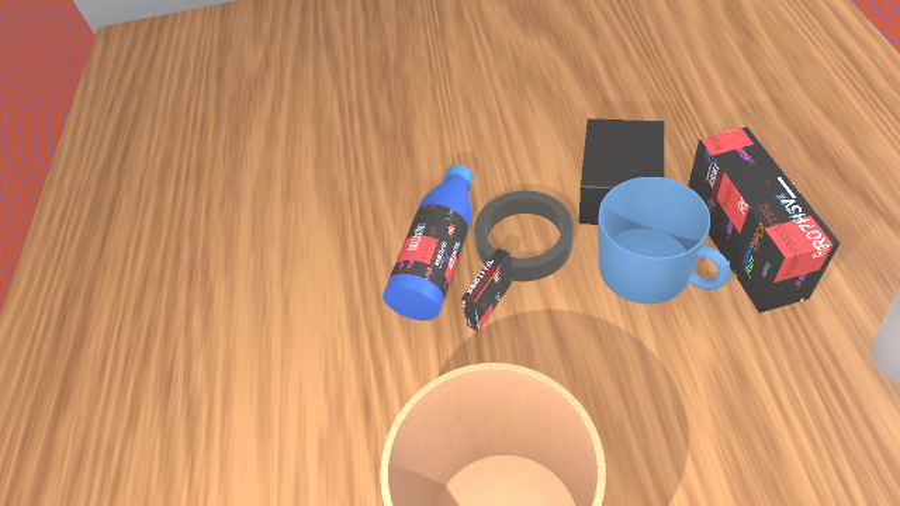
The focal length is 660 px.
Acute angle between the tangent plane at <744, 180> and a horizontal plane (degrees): 0
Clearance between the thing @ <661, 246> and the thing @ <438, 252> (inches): 5.0
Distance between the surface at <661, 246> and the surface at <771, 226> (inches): 4.5
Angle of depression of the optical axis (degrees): 52
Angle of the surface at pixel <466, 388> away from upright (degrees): 0
